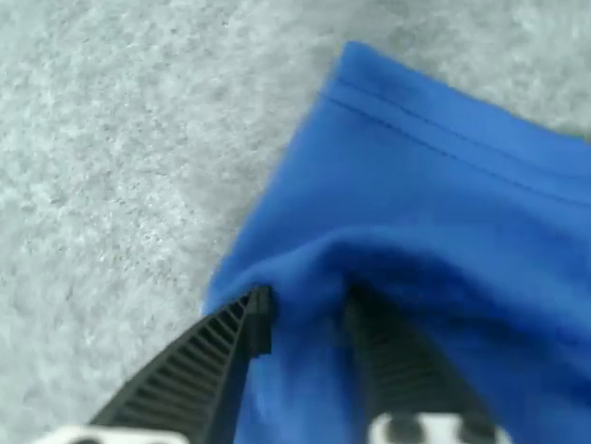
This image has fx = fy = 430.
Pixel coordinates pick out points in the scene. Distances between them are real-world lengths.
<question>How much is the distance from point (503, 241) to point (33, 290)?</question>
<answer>0.156 metres</answer>
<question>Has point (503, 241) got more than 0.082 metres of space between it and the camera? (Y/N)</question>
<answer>Y</answer>
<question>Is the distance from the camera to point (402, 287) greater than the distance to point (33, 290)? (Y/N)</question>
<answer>N</answer>
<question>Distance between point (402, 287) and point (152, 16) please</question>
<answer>0.124 metres</answer>
